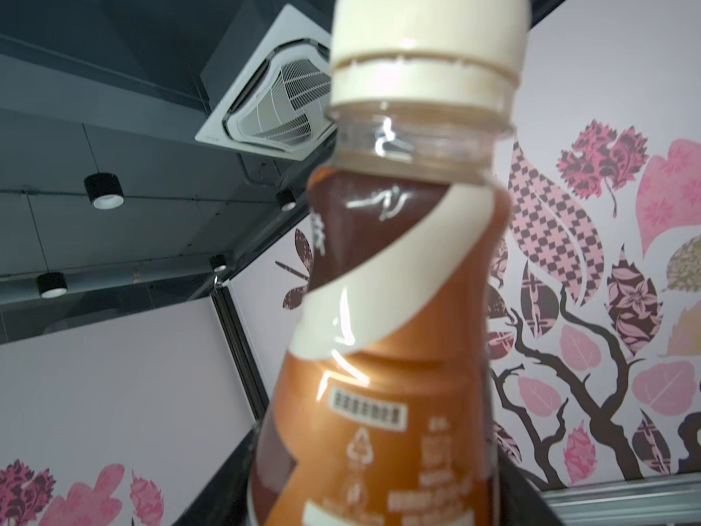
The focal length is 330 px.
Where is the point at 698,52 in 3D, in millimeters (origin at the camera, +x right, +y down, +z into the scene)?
(361, -204, 314)

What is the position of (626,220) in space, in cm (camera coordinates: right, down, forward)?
(32.3, -4.7, 36.4)

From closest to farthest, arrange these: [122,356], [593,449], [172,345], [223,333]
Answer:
[593,449] → [122,356] → [172,345] → [223,333]

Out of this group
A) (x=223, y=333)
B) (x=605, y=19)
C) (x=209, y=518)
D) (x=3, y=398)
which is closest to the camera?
(x=209, y=518)

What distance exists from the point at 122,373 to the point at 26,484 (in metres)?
0.17

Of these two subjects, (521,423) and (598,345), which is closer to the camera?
(598,345)

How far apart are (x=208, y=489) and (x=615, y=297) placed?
1.535 ft

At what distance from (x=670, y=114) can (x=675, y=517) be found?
41.0cm

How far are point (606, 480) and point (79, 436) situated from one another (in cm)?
77.0

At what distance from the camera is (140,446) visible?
0.59m

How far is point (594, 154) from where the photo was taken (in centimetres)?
37.3

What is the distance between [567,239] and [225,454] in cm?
71.2

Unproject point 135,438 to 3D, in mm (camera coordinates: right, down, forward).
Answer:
(-371, 283, 592)

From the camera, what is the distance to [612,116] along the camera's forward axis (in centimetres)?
35.9

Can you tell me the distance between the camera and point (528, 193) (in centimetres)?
41.8

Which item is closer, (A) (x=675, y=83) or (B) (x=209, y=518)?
(B) (x=209, y=518)

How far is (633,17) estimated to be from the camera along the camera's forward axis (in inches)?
13.35

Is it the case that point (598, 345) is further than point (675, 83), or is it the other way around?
point (598, 345)

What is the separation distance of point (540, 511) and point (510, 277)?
16.84 inches

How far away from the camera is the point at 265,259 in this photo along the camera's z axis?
71.4 cm

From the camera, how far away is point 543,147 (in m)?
0.40

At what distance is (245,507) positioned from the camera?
0.249 feet

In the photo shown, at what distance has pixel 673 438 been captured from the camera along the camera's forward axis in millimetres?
371
